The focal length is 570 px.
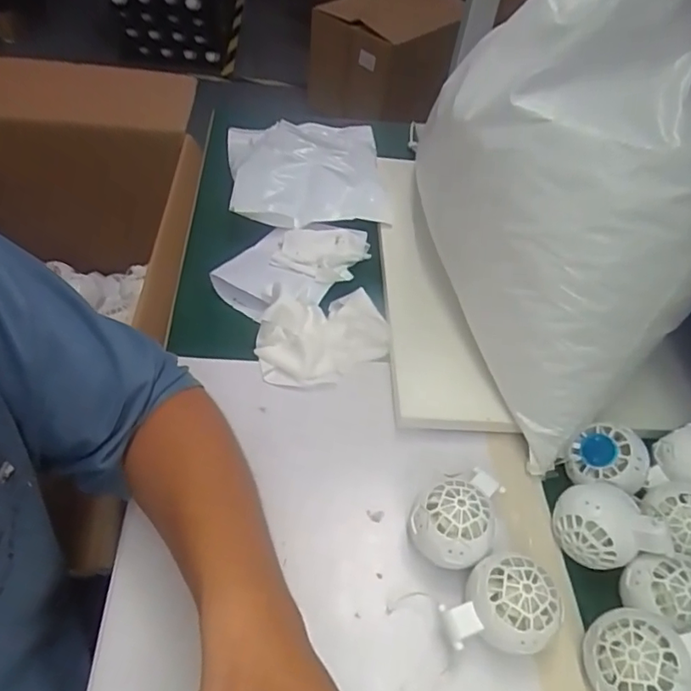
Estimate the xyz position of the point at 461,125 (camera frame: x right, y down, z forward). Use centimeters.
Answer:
(9.1, -17.3, 44.7)

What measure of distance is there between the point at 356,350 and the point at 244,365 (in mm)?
108

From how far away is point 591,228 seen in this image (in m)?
0.405

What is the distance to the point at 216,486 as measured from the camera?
0.342 metres

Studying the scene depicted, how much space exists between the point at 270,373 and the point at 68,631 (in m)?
0.256

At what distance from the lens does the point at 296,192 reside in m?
0.657

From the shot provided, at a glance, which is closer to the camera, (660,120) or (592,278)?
(660,120)

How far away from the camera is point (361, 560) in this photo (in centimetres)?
43.1

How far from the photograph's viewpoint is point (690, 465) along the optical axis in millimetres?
455

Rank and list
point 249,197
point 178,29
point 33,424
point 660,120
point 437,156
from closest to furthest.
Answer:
point 33,424 < point 660,120 < point 437,156 < point 249,197 < point 178,29

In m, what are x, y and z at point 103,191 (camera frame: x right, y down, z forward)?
(-0.341, -0.217, 0.801)

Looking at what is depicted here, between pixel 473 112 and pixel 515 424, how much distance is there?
259mm

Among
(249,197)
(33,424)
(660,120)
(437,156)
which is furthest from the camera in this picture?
(249,197)

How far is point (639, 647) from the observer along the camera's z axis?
1.163 ft

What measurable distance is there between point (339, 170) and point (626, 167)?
36.4 cm

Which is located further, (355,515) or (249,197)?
(249,197)

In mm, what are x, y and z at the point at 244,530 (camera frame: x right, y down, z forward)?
(-56, 104, 319)

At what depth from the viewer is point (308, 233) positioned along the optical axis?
0.633 meters

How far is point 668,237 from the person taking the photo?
390 mm

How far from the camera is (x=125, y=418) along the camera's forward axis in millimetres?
363

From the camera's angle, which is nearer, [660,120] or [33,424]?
[33,424]

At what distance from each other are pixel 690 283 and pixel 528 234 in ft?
0.388

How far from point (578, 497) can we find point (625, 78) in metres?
0.302
